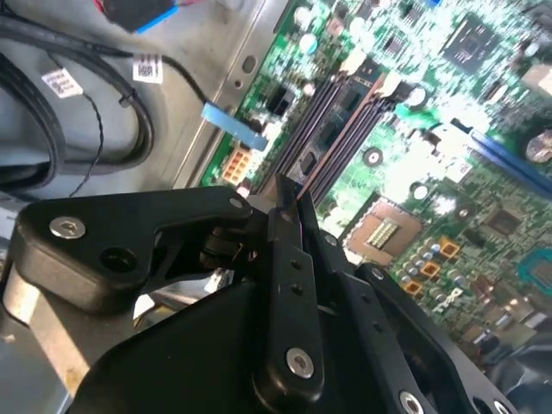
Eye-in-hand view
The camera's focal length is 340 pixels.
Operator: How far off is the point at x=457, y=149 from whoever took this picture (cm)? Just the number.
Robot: 19.6
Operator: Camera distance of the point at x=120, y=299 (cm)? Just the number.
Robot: 6.7
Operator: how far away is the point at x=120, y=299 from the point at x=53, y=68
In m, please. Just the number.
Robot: 0.160
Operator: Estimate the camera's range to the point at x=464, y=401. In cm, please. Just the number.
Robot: 7.5
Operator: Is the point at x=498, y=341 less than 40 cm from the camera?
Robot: yes
